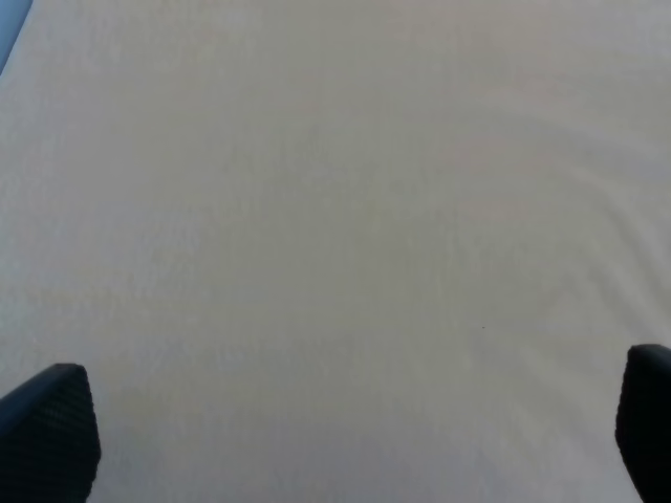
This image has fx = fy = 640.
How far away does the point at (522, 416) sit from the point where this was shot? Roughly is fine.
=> 358mm
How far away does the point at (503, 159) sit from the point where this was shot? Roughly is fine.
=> 457mm
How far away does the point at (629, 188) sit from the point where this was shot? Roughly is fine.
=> 447mm
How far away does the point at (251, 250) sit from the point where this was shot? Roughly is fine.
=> 410mm
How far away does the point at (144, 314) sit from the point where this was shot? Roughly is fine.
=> 383mm
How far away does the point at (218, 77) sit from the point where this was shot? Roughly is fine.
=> 492mm
